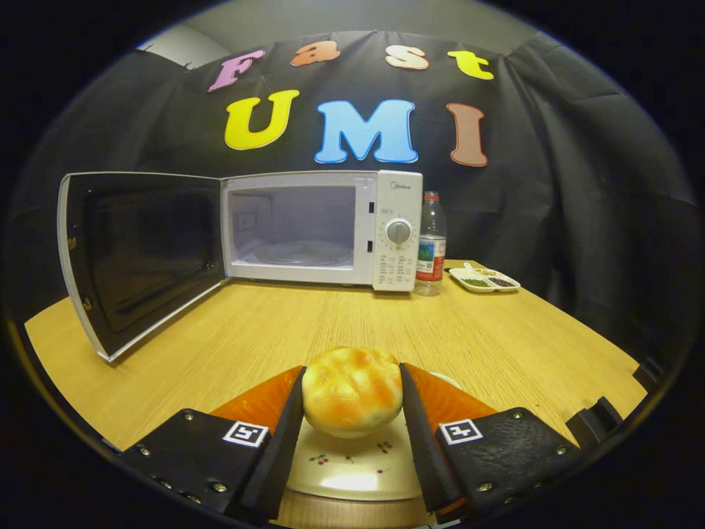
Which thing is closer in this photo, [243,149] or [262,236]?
[262,236]

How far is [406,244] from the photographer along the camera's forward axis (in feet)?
1.306

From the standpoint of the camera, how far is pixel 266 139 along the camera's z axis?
692 millimetres

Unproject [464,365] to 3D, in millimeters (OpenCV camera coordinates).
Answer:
(129, 132, 233)

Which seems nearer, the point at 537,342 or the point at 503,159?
the point at 537,342

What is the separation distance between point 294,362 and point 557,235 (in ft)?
2.811

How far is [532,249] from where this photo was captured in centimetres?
66.5

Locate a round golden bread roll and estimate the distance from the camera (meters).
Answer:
(352, 389), 0.105 meters

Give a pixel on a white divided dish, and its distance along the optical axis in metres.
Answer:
[485,279], 0.510 metres

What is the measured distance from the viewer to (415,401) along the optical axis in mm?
91

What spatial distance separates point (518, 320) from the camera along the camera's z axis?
1.079 ft

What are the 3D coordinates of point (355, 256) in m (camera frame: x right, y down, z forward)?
(0.006, -0.016, 0.438)

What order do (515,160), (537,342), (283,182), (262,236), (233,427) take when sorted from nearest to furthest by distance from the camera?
(233,427) → (537,342) → (283,182) → (262,236) → (515,160)

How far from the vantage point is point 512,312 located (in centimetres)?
36.1

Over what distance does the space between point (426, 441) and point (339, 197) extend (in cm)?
43.9

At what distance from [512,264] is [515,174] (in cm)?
37.0

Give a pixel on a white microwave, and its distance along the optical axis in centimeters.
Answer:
[322,228], 49.2 centimeters

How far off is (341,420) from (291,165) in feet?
2.619

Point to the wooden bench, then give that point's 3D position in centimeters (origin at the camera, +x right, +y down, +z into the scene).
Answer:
(260, 330), at (-12.5, 10.2, 29.7)

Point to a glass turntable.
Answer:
[304, 253]

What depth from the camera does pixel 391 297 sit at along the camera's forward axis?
0.419 meters

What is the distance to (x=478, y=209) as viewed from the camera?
0.713 m

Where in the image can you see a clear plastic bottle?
(431, 246)
